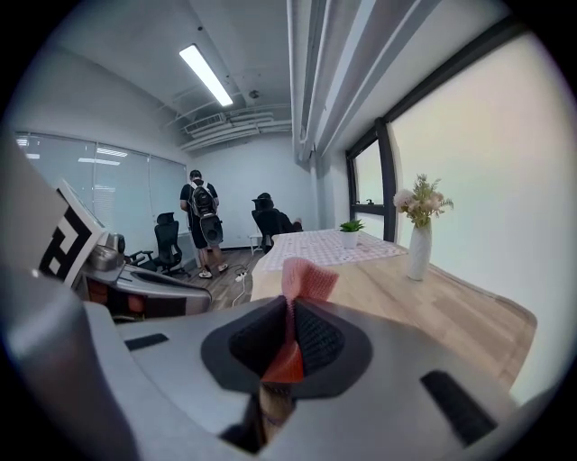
Prompt: depth of the point at (224,149)
Use m.
Response: 2.975 m

Prompt: Along the viewing direction, how far away is the point at (326,122)? Use m.
Response: 1.439 m

Prompt: how far behind the cloth @ (306,278), depth-wise, is the point at (280,256)? Use m.
Response: 0.633 m

Prompt: How far is the point at (366,122) from where the picture was taken? Use m.
Response: 1.040 m

Prompt: What's the z-distance of the point at (383,241) from the camera? Use m.
Response: 0.755 m

